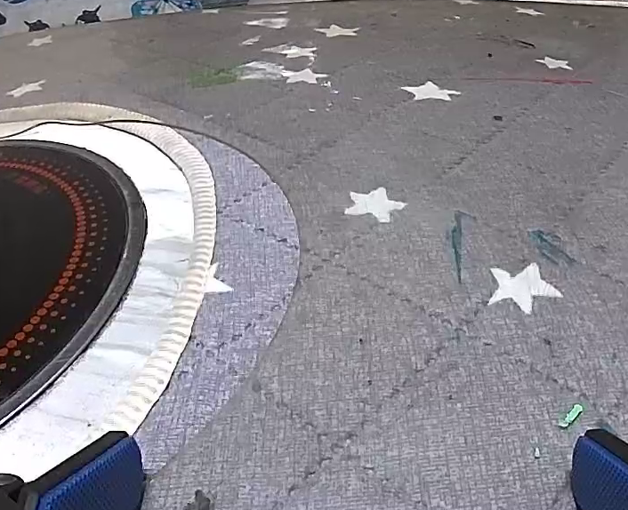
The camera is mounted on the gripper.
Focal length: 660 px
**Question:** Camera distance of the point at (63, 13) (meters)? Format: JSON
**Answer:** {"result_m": 1.467}

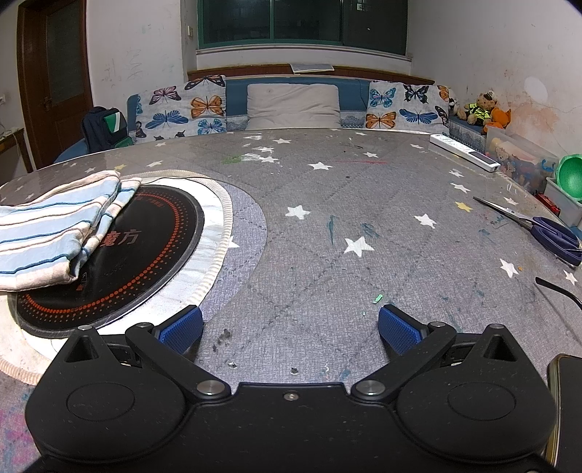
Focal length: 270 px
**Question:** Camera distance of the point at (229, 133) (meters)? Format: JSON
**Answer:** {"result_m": 0.477}

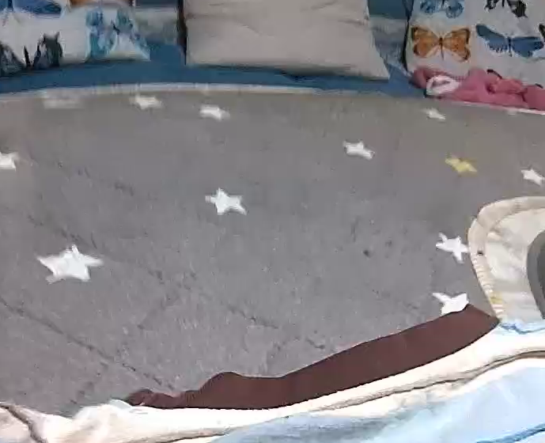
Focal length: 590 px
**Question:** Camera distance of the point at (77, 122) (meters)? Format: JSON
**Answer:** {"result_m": 0.394}

